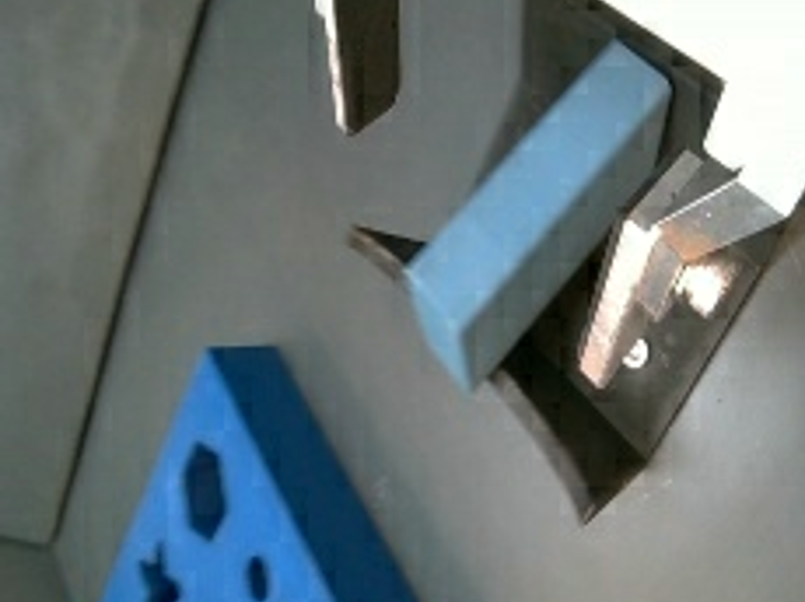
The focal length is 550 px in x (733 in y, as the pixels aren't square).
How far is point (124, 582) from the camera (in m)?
0.36
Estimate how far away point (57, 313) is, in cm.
44.2
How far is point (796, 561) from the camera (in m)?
0.20
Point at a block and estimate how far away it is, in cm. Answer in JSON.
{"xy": [505, 253], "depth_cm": 17.0}
